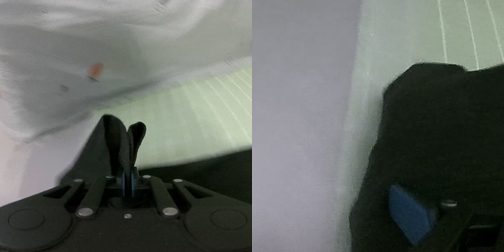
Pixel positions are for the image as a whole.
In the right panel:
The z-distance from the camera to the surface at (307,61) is 26.0 centimeters.
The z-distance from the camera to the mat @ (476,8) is 38.6 centimeters.
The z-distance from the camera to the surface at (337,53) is 27.5 centimeters.
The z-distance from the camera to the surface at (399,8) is 33.0 centimeters.
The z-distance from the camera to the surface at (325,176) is 22.3 centimeters.
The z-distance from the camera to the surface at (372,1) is 32.0 centimeters.
